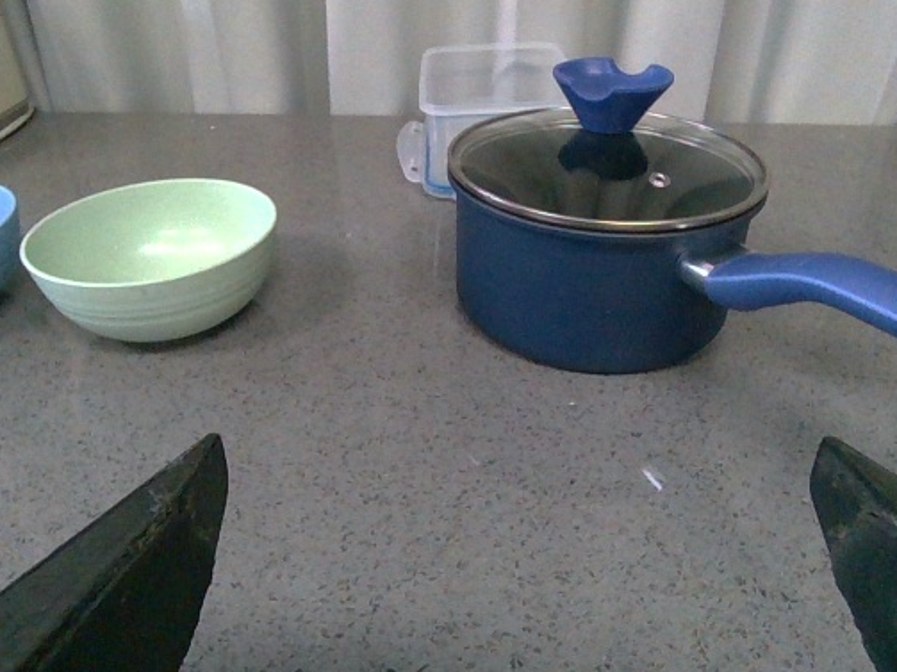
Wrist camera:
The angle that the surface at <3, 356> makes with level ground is 0 deg.
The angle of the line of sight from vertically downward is 56 deg.
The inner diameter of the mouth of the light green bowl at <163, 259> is 12.5 cm.
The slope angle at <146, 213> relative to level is 66 deg.
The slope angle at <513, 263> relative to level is 85 deg.
